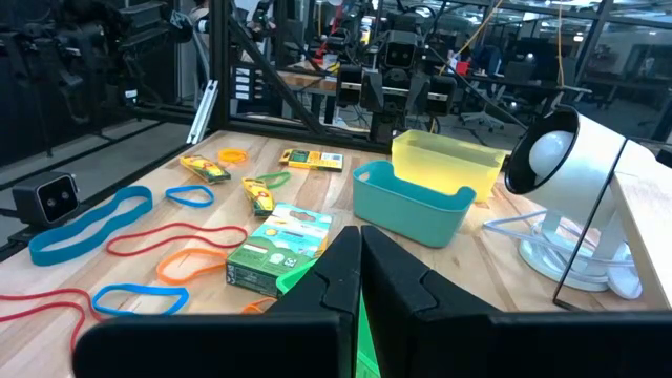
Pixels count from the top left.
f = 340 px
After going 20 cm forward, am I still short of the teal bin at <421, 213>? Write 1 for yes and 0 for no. 1
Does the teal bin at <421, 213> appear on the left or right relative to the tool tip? right
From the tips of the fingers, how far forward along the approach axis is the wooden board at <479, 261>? 0.26 m
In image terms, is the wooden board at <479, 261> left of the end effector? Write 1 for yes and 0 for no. 0
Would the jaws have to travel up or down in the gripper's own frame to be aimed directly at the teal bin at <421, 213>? down
